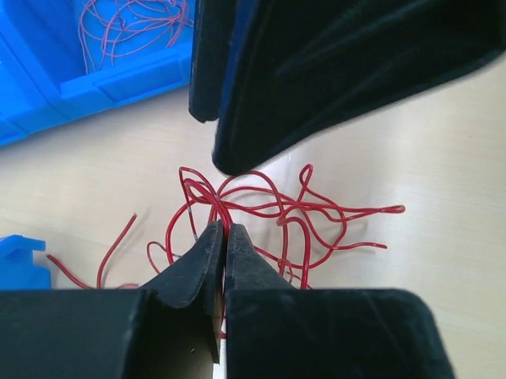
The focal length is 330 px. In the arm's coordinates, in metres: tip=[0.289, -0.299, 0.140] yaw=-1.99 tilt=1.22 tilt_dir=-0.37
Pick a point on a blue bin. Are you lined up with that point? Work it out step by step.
Blue bin: at (0, 263)
Where the gripper would land if lowered straight down: (253, 262)
Gap right in the image ≈ -0.165 m
Gap up in the image ≈ -0.007 m
Image right, in the arm's axes = (cos(yaw), sin(yaw)) = (cos(-1.99), sin(-1.99)) = (-0.407, -0.913)
Image up, in the arm's axes = (-sin(yaw), cos(yaw)) = (0.913, -0.407)
Move = gap right * image right + gap up * image up = -0.165 * (-0.407, -0.913) + (-0.007) * (0.913, -0.407) = (0.061, 0.153) m
Target = tip + move = (0.289, -0.299) + (0.061, 0.153) = (0.350, -0.146) m
Distance to move = sqrt(0.061^2 + 0.153^2) = 0.165 m
Lined up (within 0.02 m)? 0.165 >= 0.02, so no
